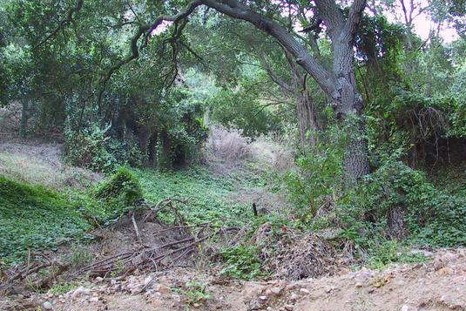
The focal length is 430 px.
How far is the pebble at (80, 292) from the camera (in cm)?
388.3
